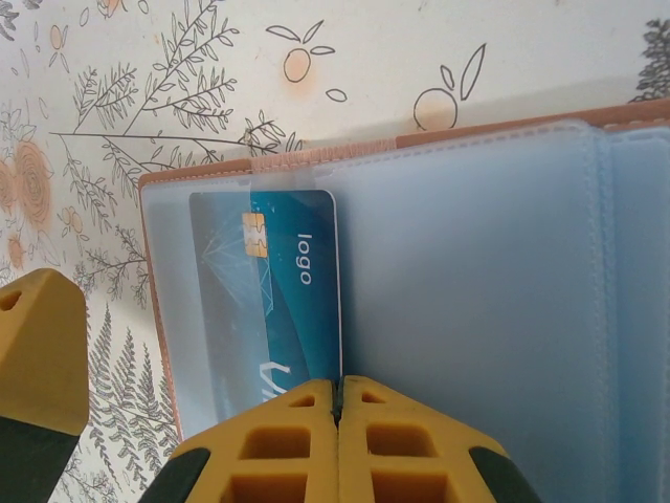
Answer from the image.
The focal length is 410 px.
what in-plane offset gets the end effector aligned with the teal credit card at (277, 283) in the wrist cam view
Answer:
Left by 14 millimetres and up by 22 millimetres
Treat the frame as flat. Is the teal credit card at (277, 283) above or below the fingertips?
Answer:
Above
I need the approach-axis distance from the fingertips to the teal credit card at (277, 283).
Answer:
~15 millimetres
